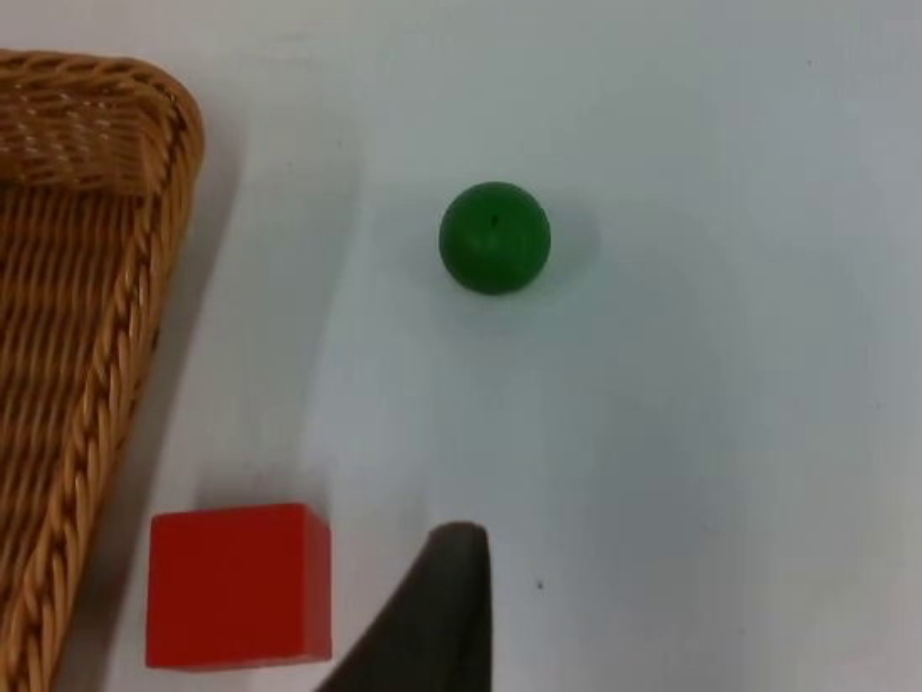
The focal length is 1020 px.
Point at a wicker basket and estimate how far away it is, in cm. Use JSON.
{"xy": [98, 133], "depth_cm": 39.7}
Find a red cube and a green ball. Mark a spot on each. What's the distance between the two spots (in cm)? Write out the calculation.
Red cube: pixel (240, 575), depth ≈ 32.8 cm
Green ball: pixel (494, 229), depth ≈ 39.1 cm
Gap in the image plane ≈ 14.0 cm
Depth gap = 39.1 - 32.8 = 6.3 cm
Total distance = √(gap in the image plane² + depth gap²) = √(14.0² + 6.3²) = 15.4 cm
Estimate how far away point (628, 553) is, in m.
0.380
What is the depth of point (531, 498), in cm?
38.7
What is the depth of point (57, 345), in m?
0.396
